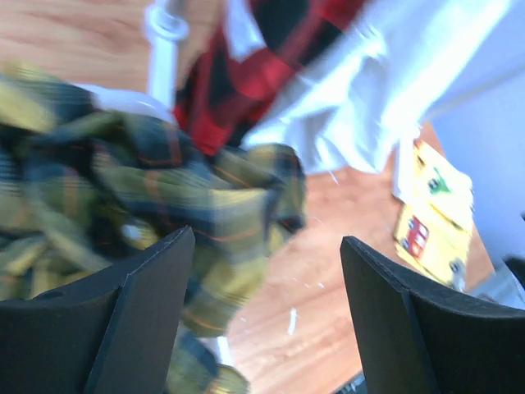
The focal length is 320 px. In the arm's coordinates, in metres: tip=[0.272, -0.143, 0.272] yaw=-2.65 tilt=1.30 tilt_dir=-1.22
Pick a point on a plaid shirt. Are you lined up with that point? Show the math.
Plaid shirt: pixel (88, 174)
Spot straight below the gripper: (159, 291)
Gap right in the image ≈ -0.086 m
Gap up in the image ≈ 0.056 m
Image right, in the arm's axes = (cos(yaw), sin(yaw)) = (cos(-2.65), sin(-2.65)) = (-0.882, -0.472)
Image up, in the arm's axes = (-sin(yaw), cos(yaw)) = (0.472, -0.882)
Move = gap right × image right + gap up × image up = -0.086 × (-0.882, -0.472) + 0.056 × (0.472, -0.882) = (0.102, -0.009) m
New position = tip + move = (0.272, -0.143) + (0.102, -0.009) = (0.374, -0.152) m
Distance to move = √(0.102² + (-0.009)²) = 0.102 m
Lined up (within 0.02 m)? 0.102 ≥ 0.02, so no
